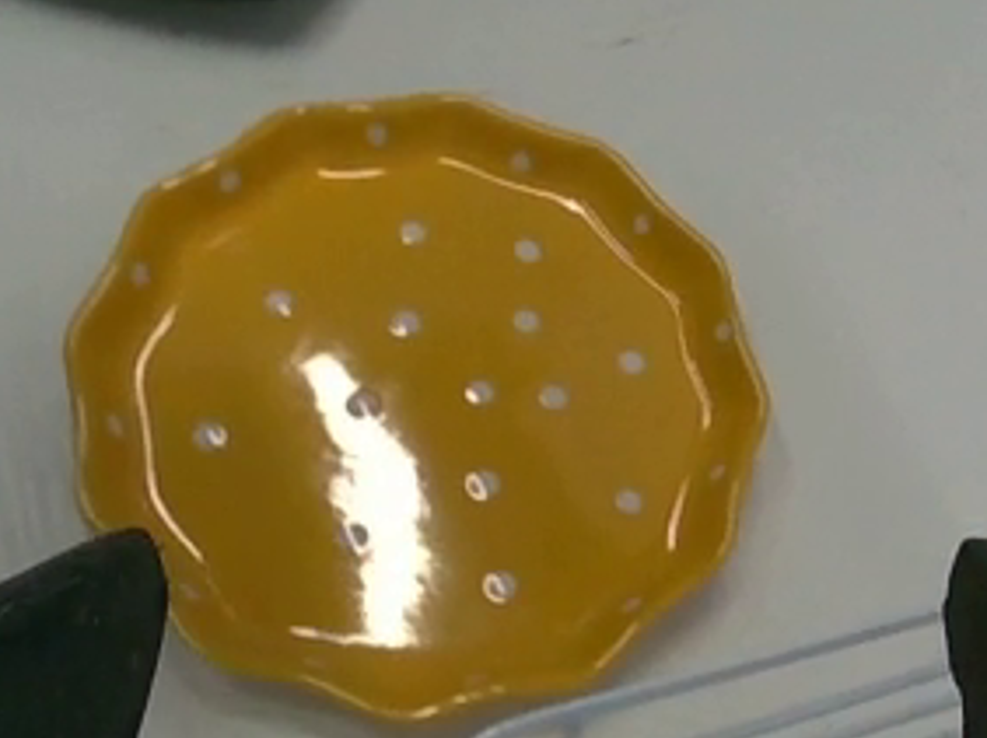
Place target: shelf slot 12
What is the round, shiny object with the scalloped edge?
It is a plate, or a shallow dish.

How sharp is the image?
Somewhat soft and blurry.

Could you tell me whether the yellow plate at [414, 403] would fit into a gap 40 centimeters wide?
yes

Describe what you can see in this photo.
A mustard-yellow plate with a wavy rim and pale dots sits on a light grey surface. Dark gripper fingers show at the left and right edges, and some pale blue bars or wires run across the lower right corner. Part of a dark object is visible at the top left.

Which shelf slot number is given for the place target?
The place target is shelf slot 12.

